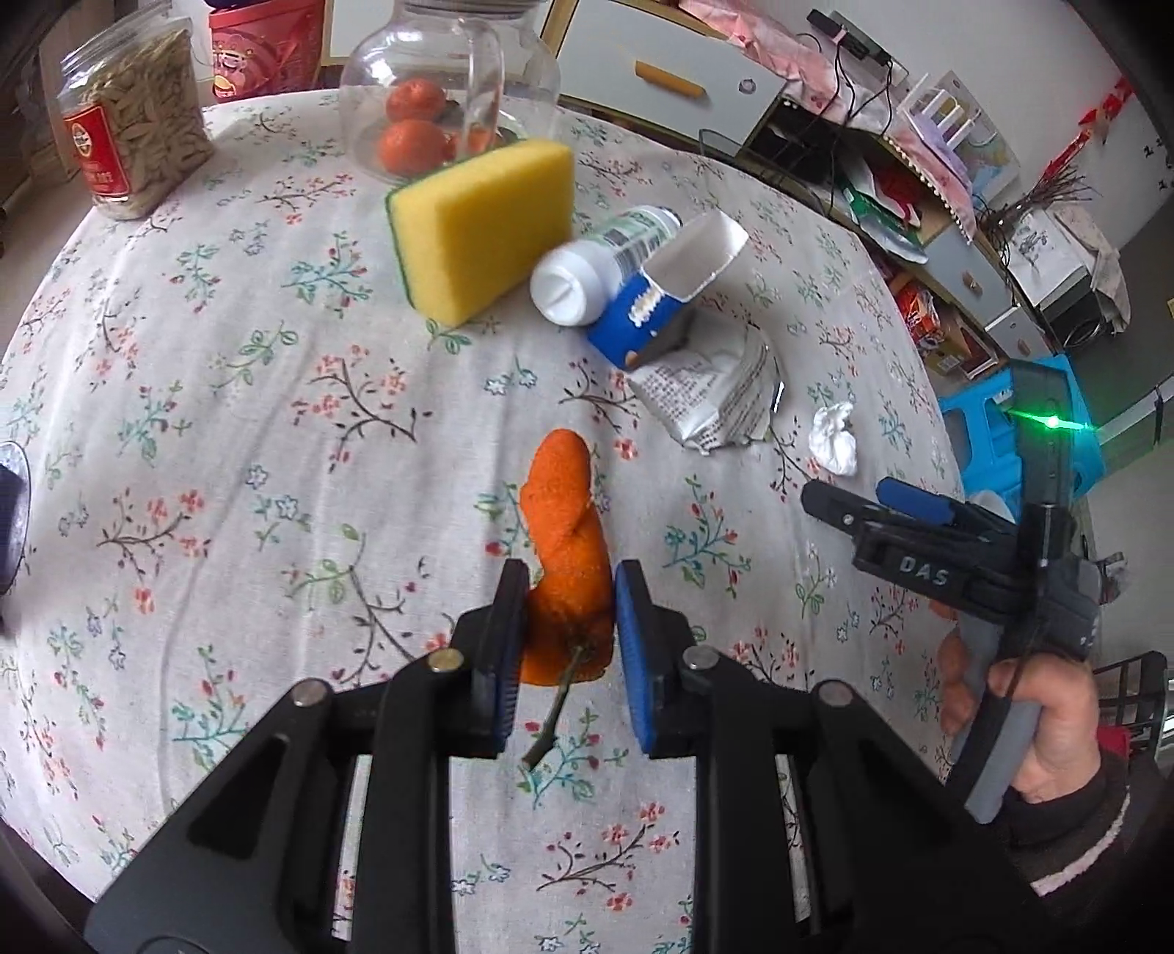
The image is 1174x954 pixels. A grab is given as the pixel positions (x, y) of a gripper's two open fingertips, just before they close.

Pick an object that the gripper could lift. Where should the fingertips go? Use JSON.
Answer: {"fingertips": [[579, 227], [721, 300]]}

